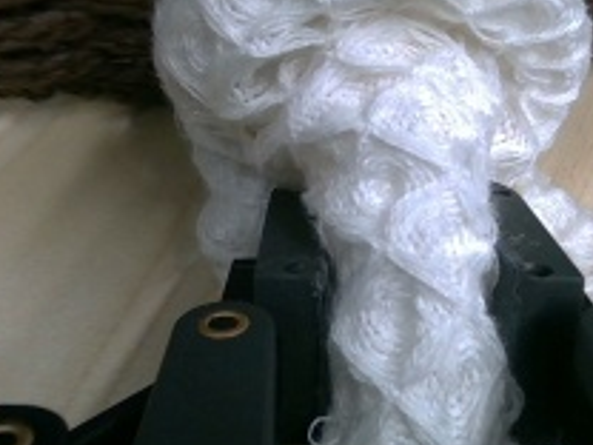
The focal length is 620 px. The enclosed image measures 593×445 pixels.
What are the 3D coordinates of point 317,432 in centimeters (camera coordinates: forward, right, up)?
(7.7, 0.3, -2.6)

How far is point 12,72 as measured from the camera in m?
0.122

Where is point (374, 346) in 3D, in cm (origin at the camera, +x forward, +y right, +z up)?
(7.1, 0.9, -1.4)

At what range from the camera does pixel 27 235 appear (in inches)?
4.88

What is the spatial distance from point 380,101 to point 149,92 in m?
0.072

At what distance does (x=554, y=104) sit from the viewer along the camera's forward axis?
8.7 centimetres

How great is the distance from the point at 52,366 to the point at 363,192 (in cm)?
7.5

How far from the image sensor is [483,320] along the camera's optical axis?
0.232 ft

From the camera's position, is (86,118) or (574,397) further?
(86,118)

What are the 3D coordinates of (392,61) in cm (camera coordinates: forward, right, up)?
(7.6, 1.2, 2.0)

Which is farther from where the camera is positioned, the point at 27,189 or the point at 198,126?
the point at 27,189

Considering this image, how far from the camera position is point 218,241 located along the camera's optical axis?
0.330 ft

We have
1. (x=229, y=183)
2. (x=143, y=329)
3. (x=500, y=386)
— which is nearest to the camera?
(x=500, y=386)

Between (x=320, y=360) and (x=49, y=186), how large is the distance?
0.075 meters

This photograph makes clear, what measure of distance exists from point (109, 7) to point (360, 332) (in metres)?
0.075

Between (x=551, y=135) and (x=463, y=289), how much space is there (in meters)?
0.037

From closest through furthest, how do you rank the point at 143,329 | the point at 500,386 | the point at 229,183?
the point at 500,386 < the point at 229,183 < the point at 143,329

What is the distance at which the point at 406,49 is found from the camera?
0.251ft

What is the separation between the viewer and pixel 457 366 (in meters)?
0.068

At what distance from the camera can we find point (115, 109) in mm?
132

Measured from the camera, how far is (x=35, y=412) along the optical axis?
0.064m

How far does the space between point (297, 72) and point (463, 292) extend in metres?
0.034

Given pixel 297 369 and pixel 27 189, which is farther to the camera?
pixel 27 189
